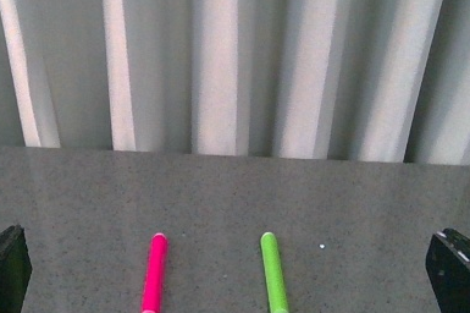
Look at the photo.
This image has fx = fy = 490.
how much the gripper must go left-right, up-down and front-back for touching the pink pen at [159, 248]? In mm, please. Just the number. Positive means right and up and forward.
(-29, -265, 279)

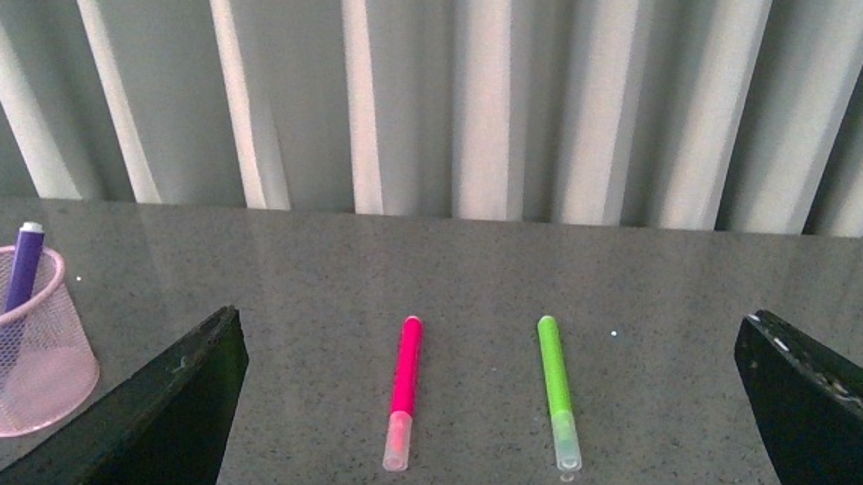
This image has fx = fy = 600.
how much the gripper must go left-right, up-down and front-back for touching the pink pen at [408, 354]? In mm, please. Just the number. Positive means right and up and forward.
(-26, -263, 255)

